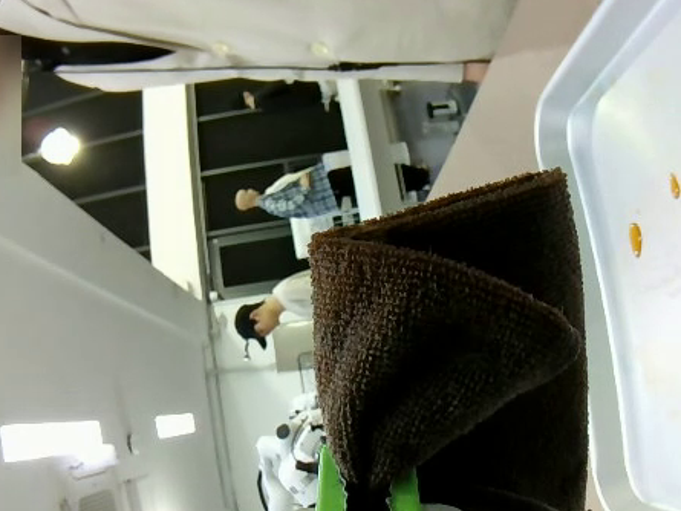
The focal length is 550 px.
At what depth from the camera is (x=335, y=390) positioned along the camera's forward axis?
124mm

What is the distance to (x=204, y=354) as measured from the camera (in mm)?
5510

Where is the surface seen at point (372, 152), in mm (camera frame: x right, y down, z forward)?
(119, -390, 2081)

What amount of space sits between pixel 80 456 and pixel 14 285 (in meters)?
1.005

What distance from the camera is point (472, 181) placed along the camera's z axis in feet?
2.542

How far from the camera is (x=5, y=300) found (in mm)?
2324

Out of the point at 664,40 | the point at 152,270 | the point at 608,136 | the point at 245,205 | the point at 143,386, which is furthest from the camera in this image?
the point at 245,205

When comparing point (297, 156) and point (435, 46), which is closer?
point (435, 46)

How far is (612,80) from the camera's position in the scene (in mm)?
366

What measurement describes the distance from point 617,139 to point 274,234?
5.700 m

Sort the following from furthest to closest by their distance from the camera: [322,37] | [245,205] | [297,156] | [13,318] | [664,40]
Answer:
[297,156] → [245,205] → [13,318] → [322,37] → [664,40]

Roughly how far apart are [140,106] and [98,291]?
279.2 centimetres

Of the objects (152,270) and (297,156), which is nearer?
(152,270)

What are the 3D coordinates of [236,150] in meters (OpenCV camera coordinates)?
(-1.116, -1.139, 5.903)

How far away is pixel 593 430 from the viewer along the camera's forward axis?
40.9 centimetres

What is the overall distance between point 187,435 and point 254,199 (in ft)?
7.095

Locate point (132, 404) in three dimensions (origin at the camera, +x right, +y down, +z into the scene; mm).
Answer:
(-1447, 1008, 3592)

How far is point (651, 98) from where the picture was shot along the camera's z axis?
322mm

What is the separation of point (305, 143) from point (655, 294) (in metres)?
5.700

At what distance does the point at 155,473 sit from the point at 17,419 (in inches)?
65.84

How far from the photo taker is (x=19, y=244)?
99.59 inches

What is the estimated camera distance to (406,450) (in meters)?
0.119

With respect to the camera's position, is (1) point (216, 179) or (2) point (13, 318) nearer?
(2) point (13, 318)
